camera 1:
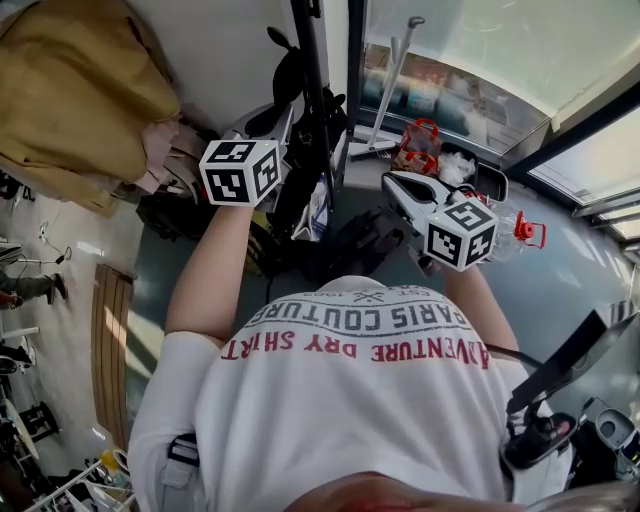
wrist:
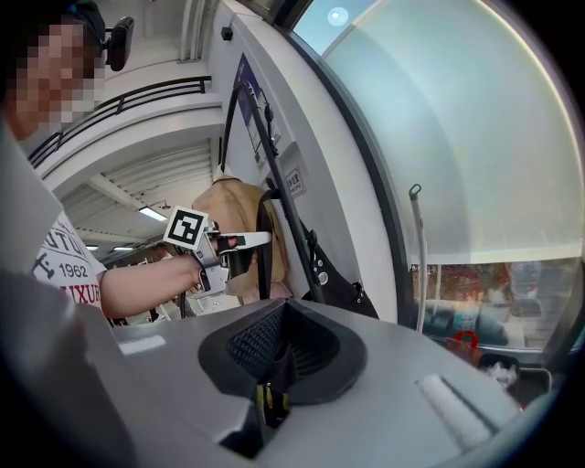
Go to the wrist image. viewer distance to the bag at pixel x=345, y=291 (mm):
352
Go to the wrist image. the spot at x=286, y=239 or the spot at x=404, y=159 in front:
spot at x=404, y=159
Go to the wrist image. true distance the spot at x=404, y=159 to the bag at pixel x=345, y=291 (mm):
582
